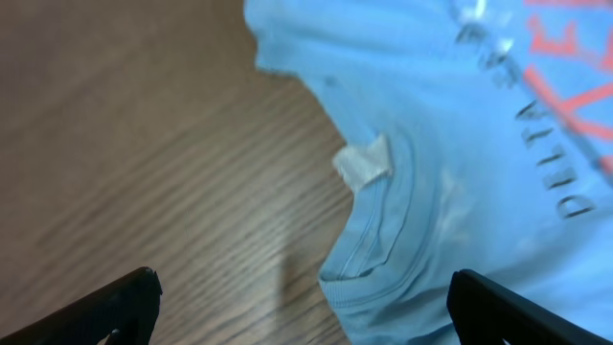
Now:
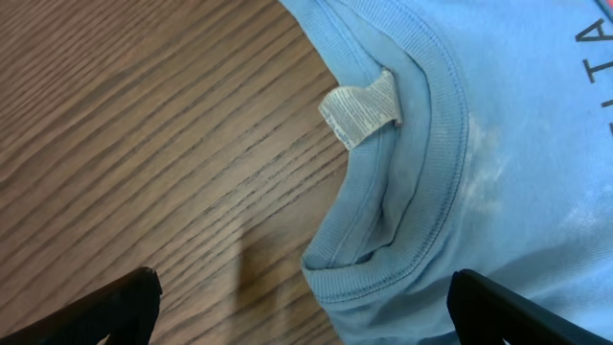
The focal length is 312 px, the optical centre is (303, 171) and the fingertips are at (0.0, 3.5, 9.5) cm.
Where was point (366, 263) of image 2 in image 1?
[367, 277]
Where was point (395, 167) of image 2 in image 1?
[388, 205]
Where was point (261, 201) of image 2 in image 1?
[287, 229]
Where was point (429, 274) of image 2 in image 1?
[416, 287]
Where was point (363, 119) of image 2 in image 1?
[364, 169]
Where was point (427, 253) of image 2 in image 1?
[413, 270]
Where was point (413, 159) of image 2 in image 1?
[401, 200]
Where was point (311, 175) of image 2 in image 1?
[326, 211]
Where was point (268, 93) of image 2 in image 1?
[295, 149]
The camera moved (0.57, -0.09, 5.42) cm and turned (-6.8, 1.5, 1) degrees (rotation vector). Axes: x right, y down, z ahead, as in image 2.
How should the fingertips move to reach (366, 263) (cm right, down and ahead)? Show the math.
In image 1: (367, 277)
Lens distortion: small
Without the rotation = (367, 277) rotated by (6.8, -1.5, -1) degrees = (358, 236)
Parallax in y = 236 − 263 = -27 px
Pixels from centre = 236 − 171 = 65 px
Depth = (focal length × move down − pixels from centre × move ahead) / parallax = (312 × (-0.09) − 65 × 5.42) / (-27) = (-28.08 − 352.3) / (-27) = -380.38 / (-27) = 14.1 cm
Right of the camera = (x − centre x) × depth / focal length = (366 − 303) × 14.1 / 312 = 2.8 cm
Down from the camera = (y − centre y) × depth / focal length = (263 − 171) × 14.1 / 312 = 4.2 cm
From the fingertips = (right, down, depth) − fingertips = (2.8, 4.2, 14.1) − (0.0, 3.5, 9.5) = (2.8, 0.7, 4.6) cm
If I closed now, would that point be between the fingertips? no
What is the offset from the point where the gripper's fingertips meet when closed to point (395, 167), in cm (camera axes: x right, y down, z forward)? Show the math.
In image 1: (388, 205)
Lens distortion: small
Without the rotation = (388, 205) rotated by (6.8, -1.5, -1) degrees = (379, 166)
Parallax in x = 379 − 395 = -16 px
Pixels from centre = 379 − 303 = 76 px
Depth = (focal length × move right − pixels from centre × move ahead) / parallax = (312 × 0.57 − 76 × 5.42) / (-16) = (177.84 − 411.92) / (-16) = -234.08 / (-16) = 14.6 cm
Right of the camera = (x − centre x) × depth / focal length = (395 − 303) × 14.6 / 312 = 4.3 cm
Down from the camera = (y − centre y) × depth / focal length = (167 − 171) × 14.6 / 312 = -0.2 cm
From the fingertips = (right, down, depth) − fingertips = (4.3, -0.2, 14.6) − (0.0, 3.5, 9.5) = (4.3, -3.7, 5.1) cm
If I closed now, would that point be between the fingertips? no
